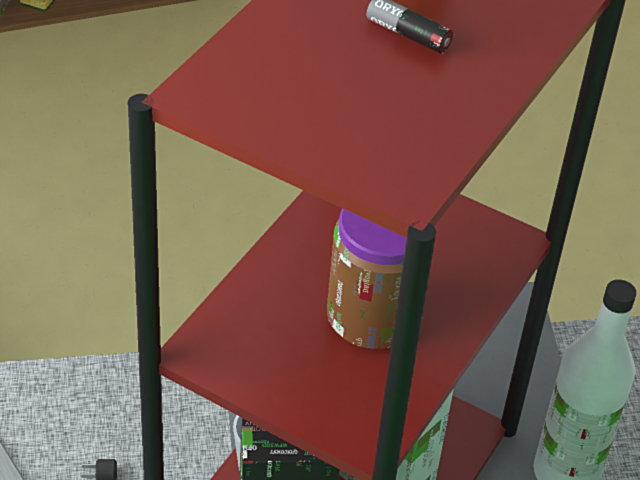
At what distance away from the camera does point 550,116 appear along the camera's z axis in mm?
3481

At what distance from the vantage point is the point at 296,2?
1241 millimetres

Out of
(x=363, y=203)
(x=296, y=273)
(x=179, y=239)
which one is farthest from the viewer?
(x=179, y=239)

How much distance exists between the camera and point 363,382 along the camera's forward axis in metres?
1.361

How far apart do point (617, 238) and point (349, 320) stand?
6.400 feet

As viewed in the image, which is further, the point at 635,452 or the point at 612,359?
the point at 635,452

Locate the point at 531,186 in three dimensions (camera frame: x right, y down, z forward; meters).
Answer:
(0.463, -0.117, 3.314)

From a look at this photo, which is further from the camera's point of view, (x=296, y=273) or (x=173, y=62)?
(x=173, y=62)

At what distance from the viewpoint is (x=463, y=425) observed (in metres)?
1.718

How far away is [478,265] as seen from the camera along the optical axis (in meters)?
1.470

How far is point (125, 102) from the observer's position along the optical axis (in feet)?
11.244

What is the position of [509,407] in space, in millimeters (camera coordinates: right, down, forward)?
(212, 187, 1691)

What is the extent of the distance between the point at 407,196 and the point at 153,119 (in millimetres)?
207

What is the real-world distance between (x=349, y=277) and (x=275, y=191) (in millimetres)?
1936

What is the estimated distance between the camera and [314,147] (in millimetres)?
1120

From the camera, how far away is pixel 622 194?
10.871 feet

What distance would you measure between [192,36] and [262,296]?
7.415 ft
